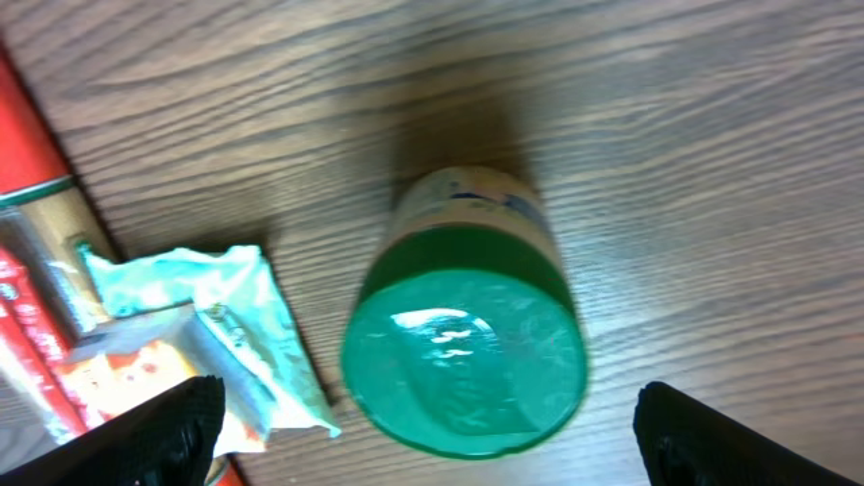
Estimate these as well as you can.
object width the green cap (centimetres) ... 6.0
